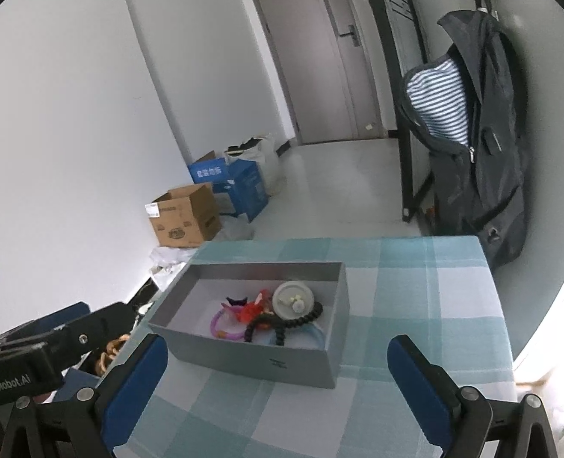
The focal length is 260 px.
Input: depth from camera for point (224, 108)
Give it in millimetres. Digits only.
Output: 1641
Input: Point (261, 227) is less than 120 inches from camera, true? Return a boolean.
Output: True
